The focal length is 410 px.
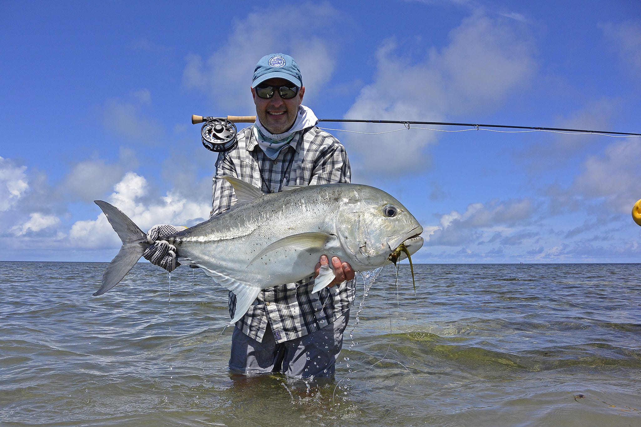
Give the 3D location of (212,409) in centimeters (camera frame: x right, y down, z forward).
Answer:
(-81, 146, 306)

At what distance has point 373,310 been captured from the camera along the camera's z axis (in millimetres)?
8891

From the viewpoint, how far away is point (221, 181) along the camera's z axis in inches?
131

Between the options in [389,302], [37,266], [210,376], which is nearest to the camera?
[210,376]

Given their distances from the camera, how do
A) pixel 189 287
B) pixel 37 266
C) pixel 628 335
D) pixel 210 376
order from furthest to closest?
1. pixel 37 266
2. pixel 189 287
3. pixel 628 335
4. pixel 210 376

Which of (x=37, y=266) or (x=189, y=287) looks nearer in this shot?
(x=189, y=287)

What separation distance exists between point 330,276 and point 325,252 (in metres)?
0.15

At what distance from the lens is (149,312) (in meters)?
8.62

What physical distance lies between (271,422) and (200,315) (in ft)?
19.4

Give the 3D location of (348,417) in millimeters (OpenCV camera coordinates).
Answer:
(203, 1461, 2932)

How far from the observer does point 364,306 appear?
971 cm

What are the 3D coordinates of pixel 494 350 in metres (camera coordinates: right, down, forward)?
(2.26, 1.78, 5.30)

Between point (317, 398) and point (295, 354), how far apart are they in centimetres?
37

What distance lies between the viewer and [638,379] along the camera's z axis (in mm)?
4086

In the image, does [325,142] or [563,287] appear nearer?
[325,142]

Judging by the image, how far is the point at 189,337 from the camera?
6.14m

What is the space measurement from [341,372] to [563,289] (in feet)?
42.7

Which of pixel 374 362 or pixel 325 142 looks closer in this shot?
pixel 325 142

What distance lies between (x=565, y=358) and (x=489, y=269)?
42.4 meters

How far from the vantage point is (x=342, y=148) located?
10.7ft

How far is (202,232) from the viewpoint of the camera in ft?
9.59

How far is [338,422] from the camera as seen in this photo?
2.83 meters

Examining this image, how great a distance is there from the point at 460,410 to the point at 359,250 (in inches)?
62.5
